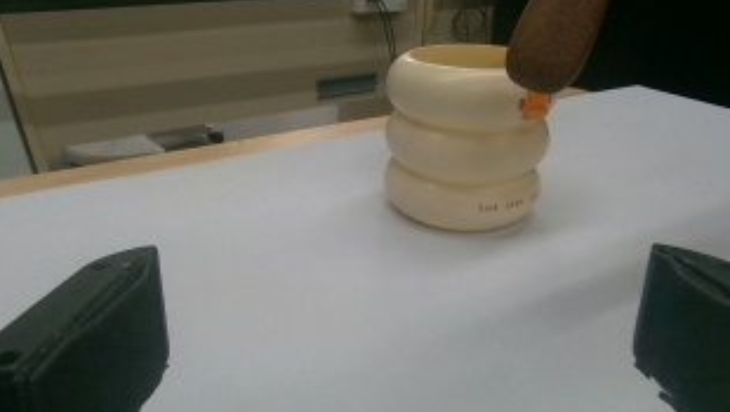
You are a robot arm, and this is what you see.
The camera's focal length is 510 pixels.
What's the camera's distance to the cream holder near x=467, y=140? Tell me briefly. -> Looks like 291 mm.
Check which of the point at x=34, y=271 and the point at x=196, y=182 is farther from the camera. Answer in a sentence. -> The point at x=196, y=182 is the more distant one.
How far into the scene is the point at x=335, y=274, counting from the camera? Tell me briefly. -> About 274 mm from the camera.
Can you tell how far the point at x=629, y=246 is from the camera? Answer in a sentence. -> Its depth is about 308 mm.
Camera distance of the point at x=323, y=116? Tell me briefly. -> About 1609 mm.
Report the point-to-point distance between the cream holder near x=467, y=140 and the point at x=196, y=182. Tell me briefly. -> Approximately 205 mm.
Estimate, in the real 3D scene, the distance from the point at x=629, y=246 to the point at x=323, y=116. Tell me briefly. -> Just about 1366 mm.
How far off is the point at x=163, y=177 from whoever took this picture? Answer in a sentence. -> The camera is 388 mm from the point at x=163, y=177.
